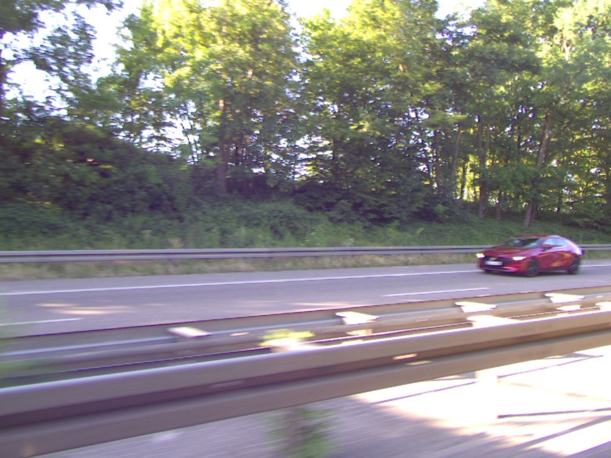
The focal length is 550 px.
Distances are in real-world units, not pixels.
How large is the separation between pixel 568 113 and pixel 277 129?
2147 cm

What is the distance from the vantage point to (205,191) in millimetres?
24459

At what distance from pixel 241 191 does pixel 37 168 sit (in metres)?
9.85

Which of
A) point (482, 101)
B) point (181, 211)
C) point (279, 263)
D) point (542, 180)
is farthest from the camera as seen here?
point (542, 180)

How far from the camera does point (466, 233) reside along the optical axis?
106 ft

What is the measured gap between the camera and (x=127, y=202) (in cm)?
2069

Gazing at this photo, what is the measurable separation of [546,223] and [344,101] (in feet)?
57.6

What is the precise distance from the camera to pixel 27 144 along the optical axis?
21.8m

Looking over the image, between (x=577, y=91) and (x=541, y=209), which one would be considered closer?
(x=577, y=91)

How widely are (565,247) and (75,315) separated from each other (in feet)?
60.7

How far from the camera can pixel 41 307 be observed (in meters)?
9.71

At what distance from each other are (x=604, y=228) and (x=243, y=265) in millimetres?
32904

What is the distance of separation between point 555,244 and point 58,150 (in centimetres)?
1858

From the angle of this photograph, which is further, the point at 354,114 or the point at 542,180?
the point at 542,180

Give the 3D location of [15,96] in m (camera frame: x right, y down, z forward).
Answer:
(-13.17, -5.79, 23.29)

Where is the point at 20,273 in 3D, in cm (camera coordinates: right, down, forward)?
(-784, 120, 1416)

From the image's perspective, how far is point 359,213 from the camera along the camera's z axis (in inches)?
1105

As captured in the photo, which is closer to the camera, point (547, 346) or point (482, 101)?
point (547, 346)

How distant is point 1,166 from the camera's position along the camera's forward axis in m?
18.1

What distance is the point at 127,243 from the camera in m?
19.3

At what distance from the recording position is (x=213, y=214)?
22.5 metres

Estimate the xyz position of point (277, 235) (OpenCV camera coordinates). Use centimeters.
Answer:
(-129, 26, 2384)

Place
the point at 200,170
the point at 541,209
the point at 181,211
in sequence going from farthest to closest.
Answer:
1. the point at 541,209
2. the point at 200,170
3. the point at 181,211
